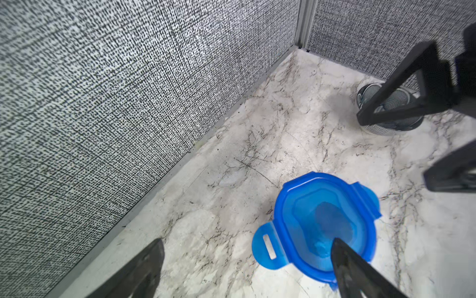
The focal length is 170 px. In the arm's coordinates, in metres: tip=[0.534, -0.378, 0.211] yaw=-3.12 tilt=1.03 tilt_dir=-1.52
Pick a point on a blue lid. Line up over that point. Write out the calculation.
Blue lid: pixel (324, 208)
Where the gripper would land: (248, 256)
Error right in the picture ~ 0.071 m
Error up in the picture ~ 0.030 m
Picture right, in the arm's axes = (cos(yaw), sin(yaw)) = (cos(-3.12), sin(-3.12)) = (-1.000, -0.022)
Picture up, in the arm's axes = (-sin(yaw), cos(yaw)) = (0.022, -1.000)
Move = error right * picture right + error up * picture up = 0.071 * (-1.000, -0.022) + 0.030 * (0.022, -1.000) = (-0.070, -0.032) m
Goal = tip + move = (0.534, -0.378) + (-0.070, -0.032) = (0.464, -0.410) m
Distance to move = sqrt((-0.070)**2 + (-0.032)**2) = 0.077 m
Lined up already (within 0.02 m)? 0.077 >= 0.02, so no
